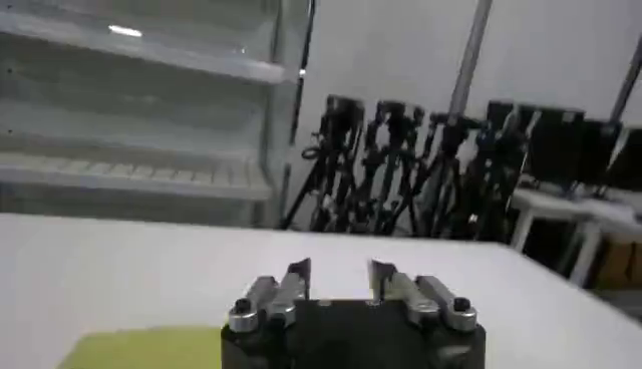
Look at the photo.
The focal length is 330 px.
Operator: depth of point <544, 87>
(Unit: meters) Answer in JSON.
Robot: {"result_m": 1.98}
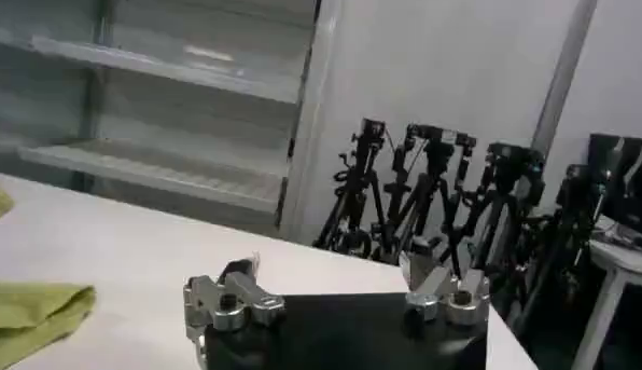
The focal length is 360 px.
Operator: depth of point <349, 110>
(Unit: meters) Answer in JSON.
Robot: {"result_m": 1.63}
